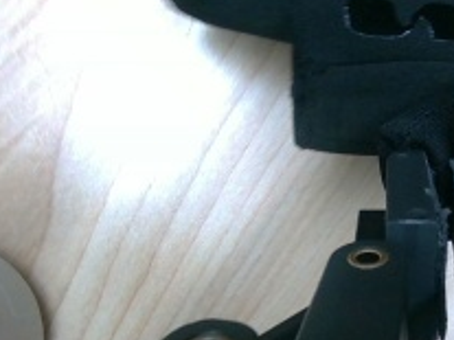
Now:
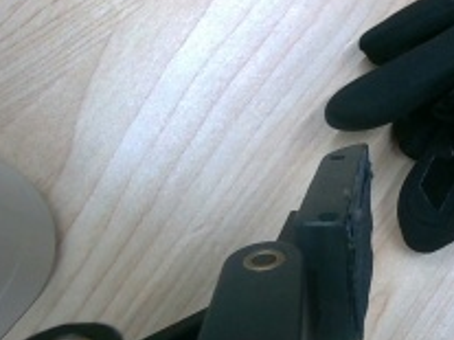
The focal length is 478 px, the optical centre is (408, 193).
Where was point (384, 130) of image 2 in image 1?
hidden
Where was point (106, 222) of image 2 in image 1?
[97, 297]
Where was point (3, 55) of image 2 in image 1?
out of view
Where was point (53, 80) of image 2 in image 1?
[23, 131]
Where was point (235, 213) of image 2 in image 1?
[239, 282]
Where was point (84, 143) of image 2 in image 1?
[65, 206]
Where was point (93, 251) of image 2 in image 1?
[86, 330]
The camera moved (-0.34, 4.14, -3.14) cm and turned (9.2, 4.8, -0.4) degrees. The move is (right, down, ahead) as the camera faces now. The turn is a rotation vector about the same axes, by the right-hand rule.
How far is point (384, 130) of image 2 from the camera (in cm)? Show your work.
In image 1: hidden, so can't triangulate
Estimated depth ≈ 18.0 cm
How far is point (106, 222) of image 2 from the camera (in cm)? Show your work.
In image 1: (97, 297)
Lens distortion: small
Corrected for the turn = (97, 297) rotated by (-9.2, -4.8, 0.4) degrees = (17, 388)
Parallax in y = 388 − 222 = 166 px
Pixels from centre = 388 − 193 = 195 px
Depth = (focal length × move down − pixels from centre × move ahead) / parallax = (478 × 4.14 − 195 × (-3.14)) / 166 = (1978.92 − (-612.3)) / 166 = 2591.22 / 166 = 15.6 cm
